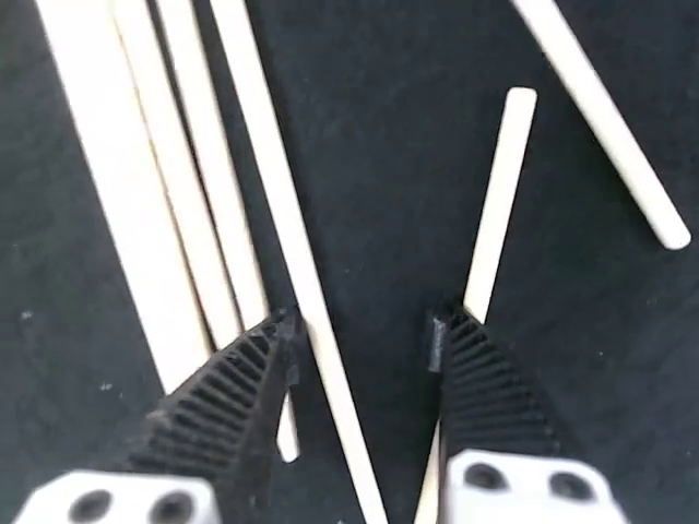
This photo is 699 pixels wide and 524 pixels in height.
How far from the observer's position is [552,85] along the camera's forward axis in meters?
0.105

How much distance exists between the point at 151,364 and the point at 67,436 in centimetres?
2.9

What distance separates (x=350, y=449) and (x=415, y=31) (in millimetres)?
103

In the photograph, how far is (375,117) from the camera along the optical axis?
10.3 centimetres

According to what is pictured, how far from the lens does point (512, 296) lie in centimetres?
12.2

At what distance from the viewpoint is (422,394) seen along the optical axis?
0.424 ft

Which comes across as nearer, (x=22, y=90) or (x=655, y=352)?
(x=22, y=90)

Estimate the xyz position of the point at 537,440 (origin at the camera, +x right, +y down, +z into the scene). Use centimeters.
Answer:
(3.3, 3.1, 8.3)

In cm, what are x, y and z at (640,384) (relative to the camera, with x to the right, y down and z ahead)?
(8.1, 3.6, 13.6)

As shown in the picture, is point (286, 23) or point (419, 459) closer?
point (286, 23)

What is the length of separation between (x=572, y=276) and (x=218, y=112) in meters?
0.091

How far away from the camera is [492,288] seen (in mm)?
120

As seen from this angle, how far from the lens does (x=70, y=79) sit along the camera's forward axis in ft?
0.312

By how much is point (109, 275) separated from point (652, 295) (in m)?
0.131

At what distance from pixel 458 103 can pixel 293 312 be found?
59mm

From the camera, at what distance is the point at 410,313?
0.120 m

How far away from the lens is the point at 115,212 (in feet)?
0.343

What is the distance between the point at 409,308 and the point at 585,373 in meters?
0.054

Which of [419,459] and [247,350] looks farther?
[419,459]

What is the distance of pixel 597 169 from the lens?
11.3cm

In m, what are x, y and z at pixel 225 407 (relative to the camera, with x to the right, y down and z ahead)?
(-0.022, 0.028, 0.092)
